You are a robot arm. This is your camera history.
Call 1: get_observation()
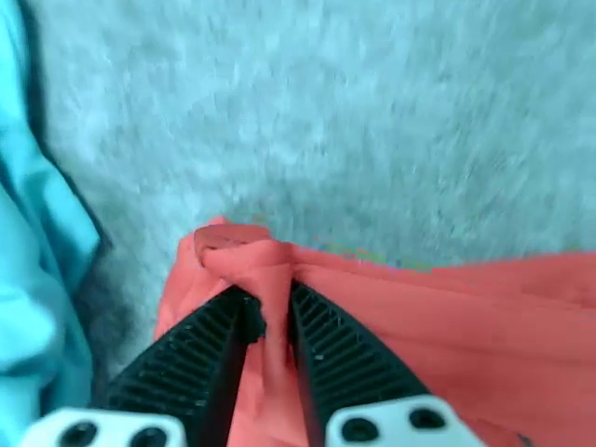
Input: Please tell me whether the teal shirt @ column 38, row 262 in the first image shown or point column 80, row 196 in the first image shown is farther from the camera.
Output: point column 80, row 196 in the first image shown
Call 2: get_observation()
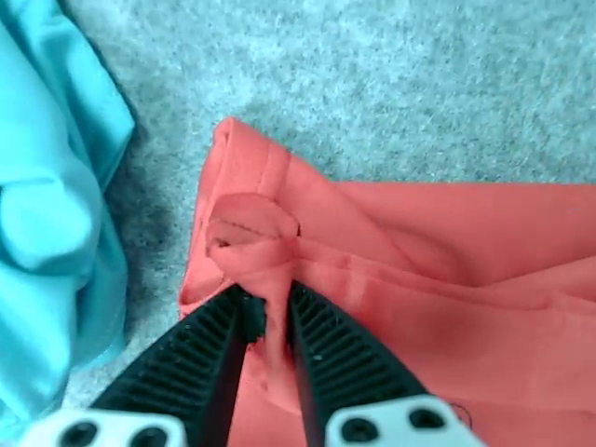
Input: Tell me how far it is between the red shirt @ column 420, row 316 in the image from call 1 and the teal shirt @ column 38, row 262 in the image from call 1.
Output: about 0.114 metres
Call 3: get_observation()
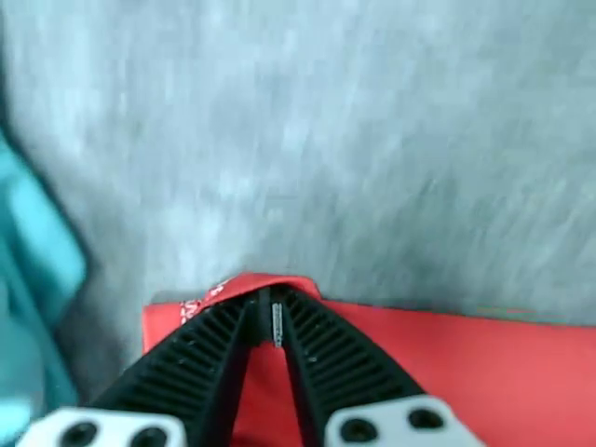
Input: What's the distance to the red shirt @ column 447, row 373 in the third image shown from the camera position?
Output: about 0.115 metres
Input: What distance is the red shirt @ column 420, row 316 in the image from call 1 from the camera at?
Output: about 0.130 metres
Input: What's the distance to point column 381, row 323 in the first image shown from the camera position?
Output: about 0.131 metres
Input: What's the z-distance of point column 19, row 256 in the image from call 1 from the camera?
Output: about 0.114 metres
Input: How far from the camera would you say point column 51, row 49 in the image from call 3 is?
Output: about 0.090 metres
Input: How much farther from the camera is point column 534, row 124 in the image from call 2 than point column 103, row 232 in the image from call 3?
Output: 0.020 metres
